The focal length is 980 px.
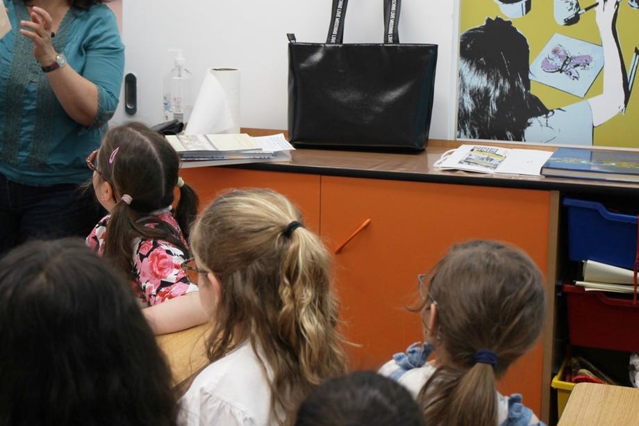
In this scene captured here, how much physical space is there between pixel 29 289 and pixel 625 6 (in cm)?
241

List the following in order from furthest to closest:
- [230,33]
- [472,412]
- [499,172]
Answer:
[230,33] > [499,172] > [472,412]

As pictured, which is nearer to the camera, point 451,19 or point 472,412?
point 472,412

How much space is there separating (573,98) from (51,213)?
1.62 m

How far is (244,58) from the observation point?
11.0 feet

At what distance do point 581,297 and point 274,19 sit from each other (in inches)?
52.7

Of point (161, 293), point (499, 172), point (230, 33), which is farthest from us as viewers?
point (230, 33)

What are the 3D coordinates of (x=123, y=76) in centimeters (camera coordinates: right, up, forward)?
(-67, 47, 331)

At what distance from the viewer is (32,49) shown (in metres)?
2.75

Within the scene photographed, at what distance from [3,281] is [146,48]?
2.47m

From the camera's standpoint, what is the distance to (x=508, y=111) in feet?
10.4

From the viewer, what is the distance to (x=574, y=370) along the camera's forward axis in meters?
2.86

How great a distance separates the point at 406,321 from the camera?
2862mm

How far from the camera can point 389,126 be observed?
2990mm

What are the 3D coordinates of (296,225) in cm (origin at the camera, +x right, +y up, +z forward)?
(-4, -2, 168)

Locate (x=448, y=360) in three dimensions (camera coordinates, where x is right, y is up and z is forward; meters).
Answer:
(0.20, -0.23, 1.58)

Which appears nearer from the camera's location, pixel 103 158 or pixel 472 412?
pixel 472 412

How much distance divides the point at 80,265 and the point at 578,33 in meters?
2.33

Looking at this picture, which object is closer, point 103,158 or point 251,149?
point 103,158

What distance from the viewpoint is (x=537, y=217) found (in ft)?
8.74

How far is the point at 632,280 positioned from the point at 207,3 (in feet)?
5.39

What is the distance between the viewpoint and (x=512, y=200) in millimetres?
2678

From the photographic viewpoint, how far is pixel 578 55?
10.1ft
